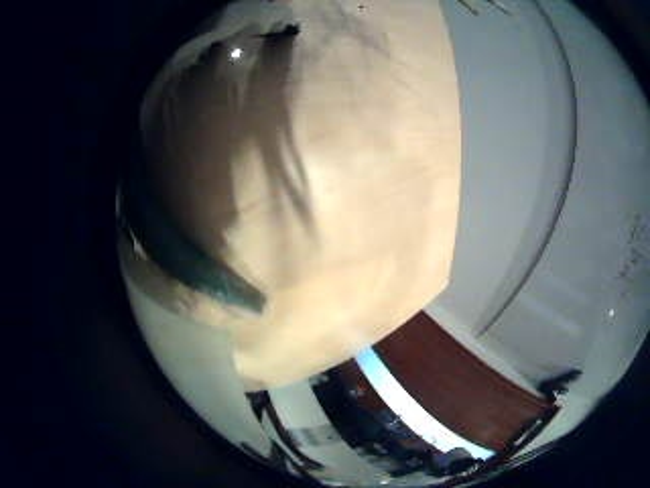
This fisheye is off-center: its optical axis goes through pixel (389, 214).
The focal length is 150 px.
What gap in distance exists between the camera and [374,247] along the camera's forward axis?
115 mm

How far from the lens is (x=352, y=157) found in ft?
0.268

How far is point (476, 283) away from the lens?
2.523ft

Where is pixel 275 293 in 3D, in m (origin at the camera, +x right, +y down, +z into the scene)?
(-0.076, 0.052, 0.078)

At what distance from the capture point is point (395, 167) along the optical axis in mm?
101

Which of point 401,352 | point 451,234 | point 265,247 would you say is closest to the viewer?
point 265,247

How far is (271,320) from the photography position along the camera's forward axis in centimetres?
8.0

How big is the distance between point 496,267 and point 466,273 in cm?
22.4

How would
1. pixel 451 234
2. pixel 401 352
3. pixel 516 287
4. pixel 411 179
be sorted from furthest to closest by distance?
pixel 401 352, pixel 516 287, pixel 451 234, pixel 411 179

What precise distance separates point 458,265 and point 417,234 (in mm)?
857

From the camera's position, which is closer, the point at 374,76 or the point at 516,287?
the point at 374,76

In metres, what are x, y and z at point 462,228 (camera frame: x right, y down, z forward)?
(0.369, 0.071, 0.729)

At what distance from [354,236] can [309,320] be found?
0.278 ft

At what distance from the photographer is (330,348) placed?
130mm

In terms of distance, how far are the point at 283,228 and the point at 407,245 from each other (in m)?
0.101

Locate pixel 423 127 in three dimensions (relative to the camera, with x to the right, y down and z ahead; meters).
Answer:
(0.025, -0.065, 0.102)

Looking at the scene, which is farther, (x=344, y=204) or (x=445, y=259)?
(x=445, y=259)

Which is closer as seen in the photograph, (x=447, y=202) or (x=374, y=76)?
(x=374, y=76)

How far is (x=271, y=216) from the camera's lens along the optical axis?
66 millimetres

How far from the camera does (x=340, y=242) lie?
0.096 m

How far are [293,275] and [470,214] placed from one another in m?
0.722

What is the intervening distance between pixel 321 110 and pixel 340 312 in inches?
5.90

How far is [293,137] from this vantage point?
6.0cm
